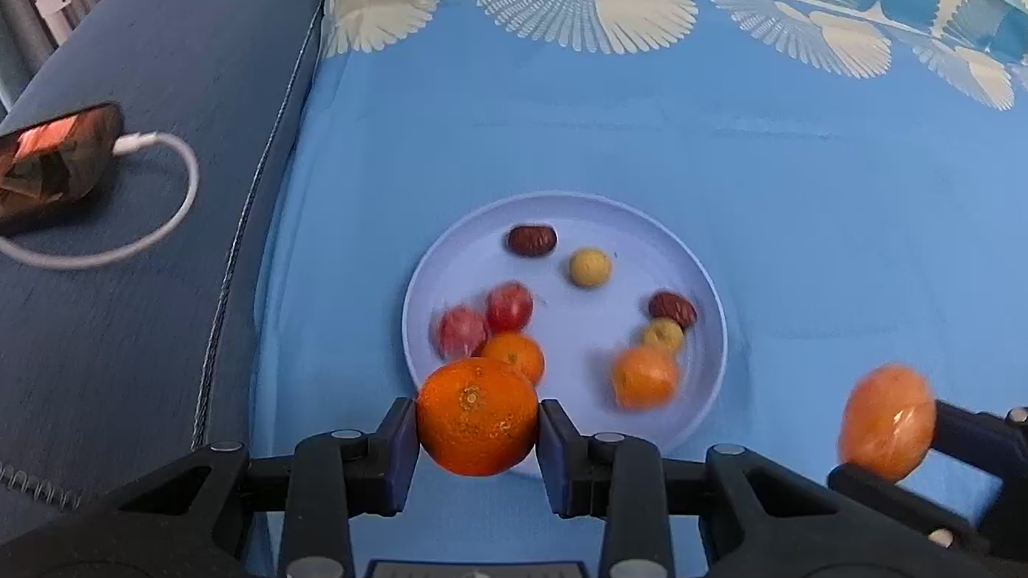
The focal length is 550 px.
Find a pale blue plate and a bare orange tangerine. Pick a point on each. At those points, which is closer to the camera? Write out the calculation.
Pale blue plate: pixel (580, 326), depth ≈ 35.2 cm
Bare orange tangerine: pixel (478, 406), depth ≈ 13.3 cm
Depths: 13.3 < 35.2
Answer: bare orange tangerine
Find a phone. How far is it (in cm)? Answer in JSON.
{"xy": [13, 182], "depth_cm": 20.8}
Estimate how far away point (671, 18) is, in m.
0.565
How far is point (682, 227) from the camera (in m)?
0.404
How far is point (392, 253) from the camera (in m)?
0.389
